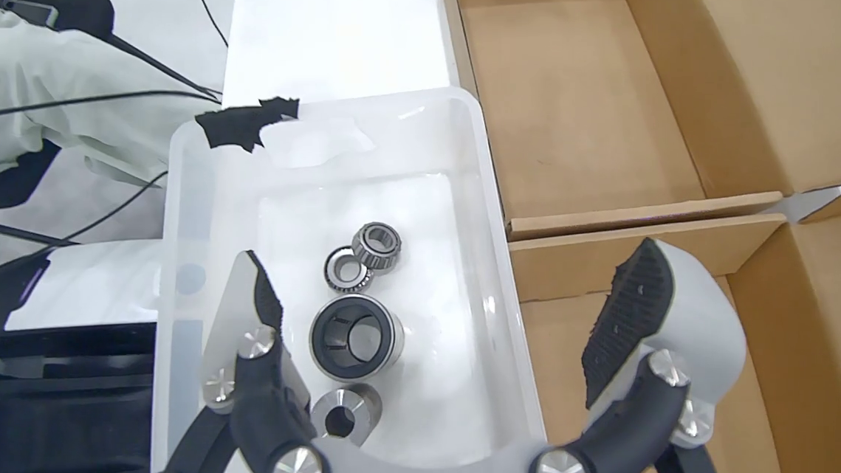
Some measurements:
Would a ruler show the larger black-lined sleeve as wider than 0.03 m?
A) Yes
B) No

A) Yes

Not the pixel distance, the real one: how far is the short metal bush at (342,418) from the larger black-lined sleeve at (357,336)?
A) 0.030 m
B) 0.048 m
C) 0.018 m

B) 0.048 m

